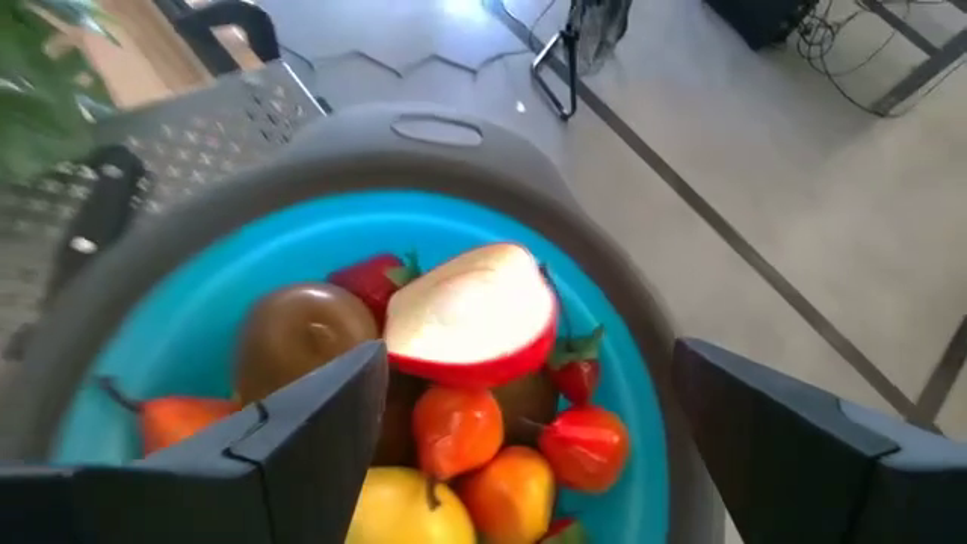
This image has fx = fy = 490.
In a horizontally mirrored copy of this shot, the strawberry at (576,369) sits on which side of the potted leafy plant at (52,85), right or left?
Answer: left
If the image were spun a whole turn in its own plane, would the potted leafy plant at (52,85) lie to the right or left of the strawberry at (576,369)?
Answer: left
